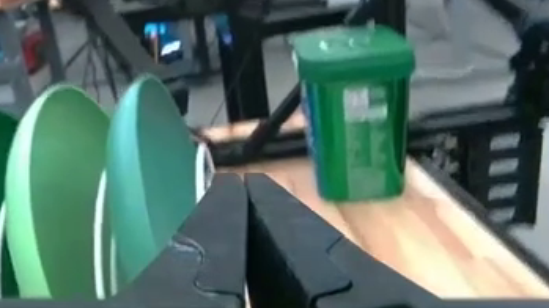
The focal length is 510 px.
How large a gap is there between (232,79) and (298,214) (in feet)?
4.052

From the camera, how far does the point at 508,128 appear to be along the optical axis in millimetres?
833

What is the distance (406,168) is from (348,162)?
0.428ft

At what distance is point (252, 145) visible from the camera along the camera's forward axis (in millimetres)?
805

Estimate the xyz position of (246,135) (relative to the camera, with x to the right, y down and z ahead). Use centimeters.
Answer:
(-5.1, -3.2, 88.1)

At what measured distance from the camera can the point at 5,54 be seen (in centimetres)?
228.7

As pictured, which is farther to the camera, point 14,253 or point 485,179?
point 485,179

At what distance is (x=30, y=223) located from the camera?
12.05 inches

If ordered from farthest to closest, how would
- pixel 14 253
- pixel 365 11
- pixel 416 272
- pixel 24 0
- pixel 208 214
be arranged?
pixel 24 0 > pixel 365 11 > pixel 416 272 > pixel 14 253 > pixel 208 214

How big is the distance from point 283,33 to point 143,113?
970mm

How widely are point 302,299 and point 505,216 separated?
90.2 centimetres

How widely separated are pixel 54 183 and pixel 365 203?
421mm

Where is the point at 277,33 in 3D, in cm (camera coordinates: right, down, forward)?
(0.5, -30.3, 127.5)

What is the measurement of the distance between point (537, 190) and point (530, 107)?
13.5 cm

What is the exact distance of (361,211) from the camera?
0.654 m

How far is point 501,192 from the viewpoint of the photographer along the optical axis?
0.879 m

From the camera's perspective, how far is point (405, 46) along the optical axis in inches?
24.15

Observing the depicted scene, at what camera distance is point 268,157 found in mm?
809

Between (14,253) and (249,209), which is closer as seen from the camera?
(249,209)

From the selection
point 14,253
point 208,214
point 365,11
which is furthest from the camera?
point 365,11

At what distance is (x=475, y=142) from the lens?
0.835 meters

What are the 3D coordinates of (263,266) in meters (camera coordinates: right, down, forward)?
(-0.002, 0.018, 0.087)

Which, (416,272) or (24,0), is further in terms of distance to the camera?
(24,0)
